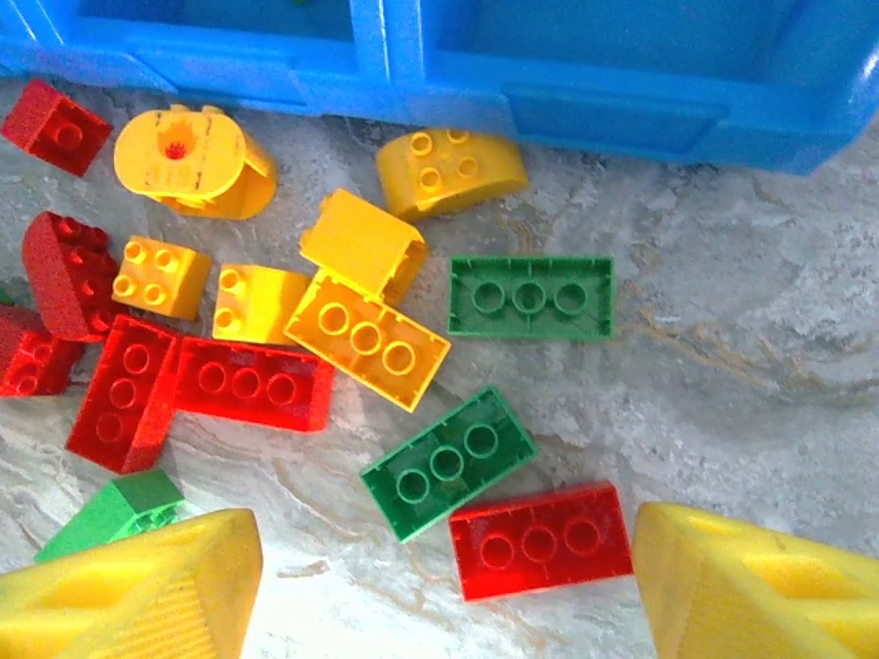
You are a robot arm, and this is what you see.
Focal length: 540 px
### Relative to the slanted green brick @ (135,504), is the gripper on the right?
yes

### If the gripper wants to steer clear of the yellow brick @ (162,275), which way should it move laterally?
right

### In the wrist camera image, which vertical direction is the yellow brick @ (162,275) from the slanted green brick @ (135,504)? Reply with down or up.
up

